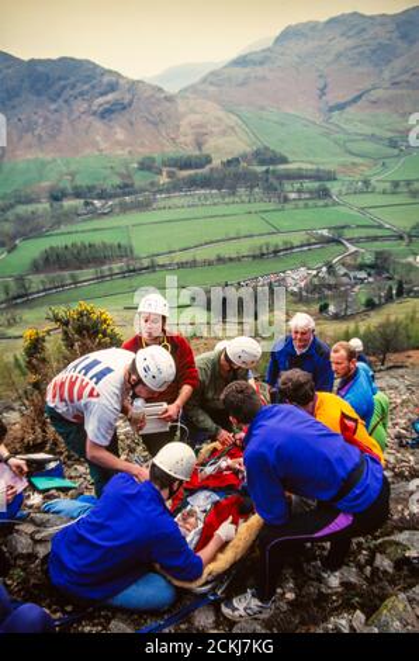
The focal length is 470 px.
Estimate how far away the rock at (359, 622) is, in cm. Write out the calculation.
Edge pixels: (358, 609), (358, 632)
Actual span ≈ 18.1 cm
Apparent span = 632 − 609 = 23 px
Depth = focal length × actual span ÷ apparent span = 470 × 18.1 ÷ 23 = 369.9 cm
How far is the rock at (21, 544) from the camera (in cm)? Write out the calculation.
Edge pixels: (7, 544), (33, 544)
Actual span ≈ 24.3 cm
Apparent span = 33 − 7 = 26 px
Depth = focal length × actual span ÷ apparent span = 470 × 24.3 ÷ 26 = 439.3 cm
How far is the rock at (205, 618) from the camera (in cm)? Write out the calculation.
Edge pixels: (205, 606), (205, 632)
Actual span ≈ 20.8 cm
Apparent span = 632 − 606 = 26 px
Depth = focal length × actual span ÷ apparent span = 470 × 20.8 ÷ 26 = 376.0 cm
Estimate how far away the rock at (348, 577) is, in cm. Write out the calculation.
Edge pixels: (338, 579), (363, 579)
Actual span ≈ 22.7 cm
Apparent span = 363 − 338 = 25 px
Depth = focal length × actual span ÷ apparent span = 470 × 22.7 ÷ 25 = 426.8 cm
